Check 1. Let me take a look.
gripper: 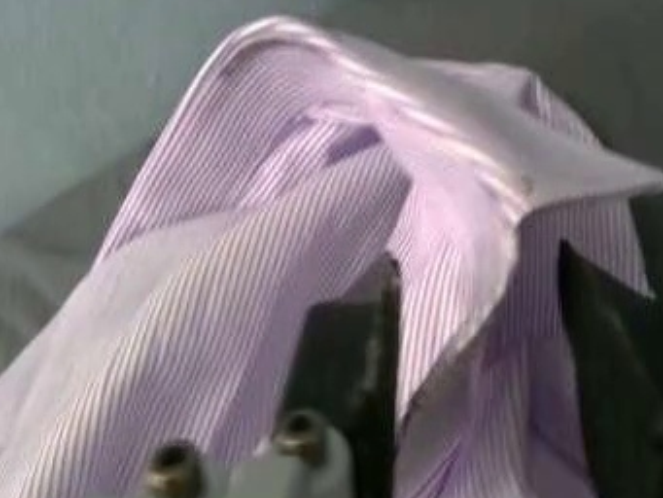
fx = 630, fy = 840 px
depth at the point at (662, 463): 0.089 m.
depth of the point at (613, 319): 0.109 m.
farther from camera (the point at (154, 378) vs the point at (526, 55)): The point at (526, 55).
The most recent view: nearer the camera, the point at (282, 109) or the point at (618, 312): The point at (618, 312).
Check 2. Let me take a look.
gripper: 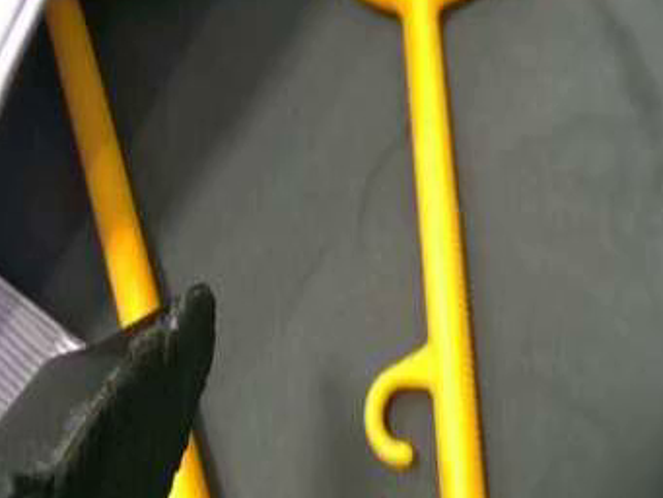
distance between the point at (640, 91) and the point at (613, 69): 0.009 m.
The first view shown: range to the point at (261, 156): 0.238 m.
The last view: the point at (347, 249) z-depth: 0.176 m.
